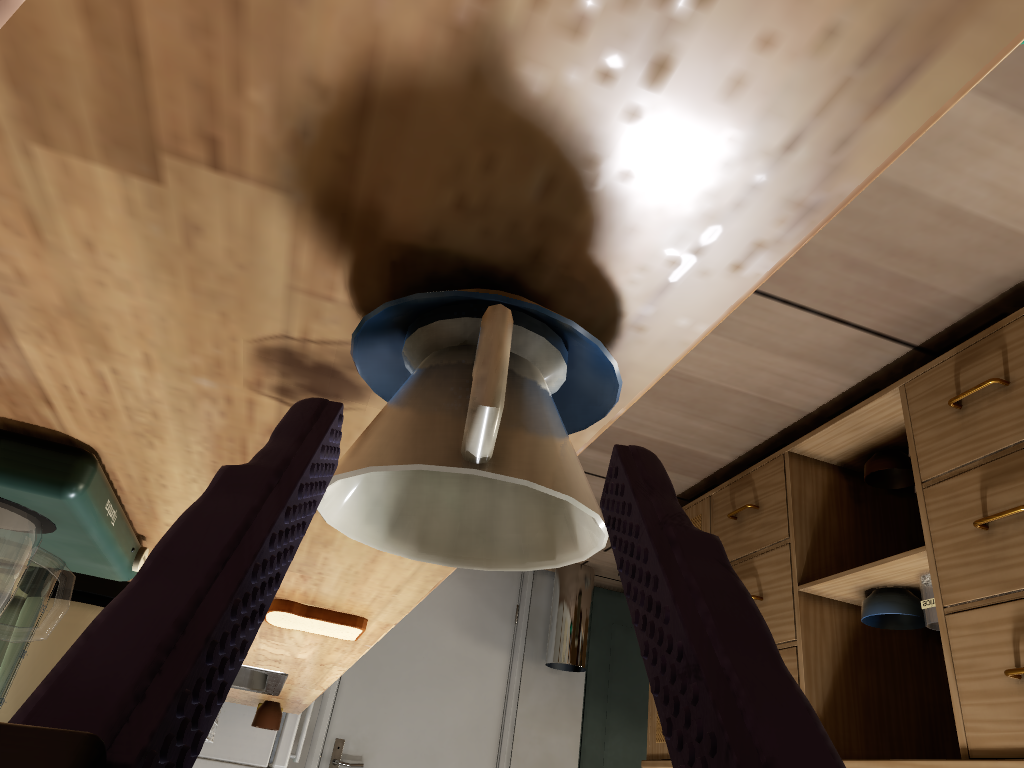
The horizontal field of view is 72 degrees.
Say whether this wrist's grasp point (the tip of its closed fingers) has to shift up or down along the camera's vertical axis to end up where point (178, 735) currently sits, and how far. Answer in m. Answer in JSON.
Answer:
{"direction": "down", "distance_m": 0.023}

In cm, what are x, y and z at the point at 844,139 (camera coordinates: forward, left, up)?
(18.0, -8.6, 6.3)

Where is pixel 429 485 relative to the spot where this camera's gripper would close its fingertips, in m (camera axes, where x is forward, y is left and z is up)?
(0.109, 0.024, -0.023)

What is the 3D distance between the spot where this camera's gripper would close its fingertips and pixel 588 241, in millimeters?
91

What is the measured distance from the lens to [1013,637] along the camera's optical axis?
4.030 feet

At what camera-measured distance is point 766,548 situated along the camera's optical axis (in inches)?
77.61

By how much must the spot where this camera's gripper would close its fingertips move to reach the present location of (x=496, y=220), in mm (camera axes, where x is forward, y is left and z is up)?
(55, -4, 69)

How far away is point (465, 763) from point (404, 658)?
53.2cm

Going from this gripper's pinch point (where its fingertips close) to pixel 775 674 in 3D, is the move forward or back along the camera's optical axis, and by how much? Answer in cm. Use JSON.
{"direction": "back", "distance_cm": 7.0}

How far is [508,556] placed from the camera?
0.899 ft

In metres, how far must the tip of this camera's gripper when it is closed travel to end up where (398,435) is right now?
0.049

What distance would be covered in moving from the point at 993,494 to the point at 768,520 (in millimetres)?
702

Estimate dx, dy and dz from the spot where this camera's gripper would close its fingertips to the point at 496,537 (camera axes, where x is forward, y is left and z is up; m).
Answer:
(0.109, -0.003, -0.044)

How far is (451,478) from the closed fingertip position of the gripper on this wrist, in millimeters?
115

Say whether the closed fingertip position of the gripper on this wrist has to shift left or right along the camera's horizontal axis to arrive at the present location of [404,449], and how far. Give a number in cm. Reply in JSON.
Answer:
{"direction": "left", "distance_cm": 2.2}

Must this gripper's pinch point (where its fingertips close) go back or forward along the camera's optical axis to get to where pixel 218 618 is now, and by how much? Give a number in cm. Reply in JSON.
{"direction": "back", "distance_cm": 7.8}

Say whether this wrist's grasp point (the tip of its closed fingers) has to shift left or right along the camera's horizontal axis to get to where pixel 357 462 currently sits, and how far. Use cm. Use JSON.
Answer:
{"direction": "left", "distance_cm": 3.7}

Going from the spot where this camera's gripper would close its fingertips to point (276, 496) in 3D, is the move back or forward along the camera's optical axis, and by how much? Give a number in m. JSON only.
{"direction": "back", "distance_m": 0.049}

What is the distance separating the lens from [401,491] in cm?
27.0

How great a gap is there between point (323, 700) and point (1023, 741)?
266.9cm
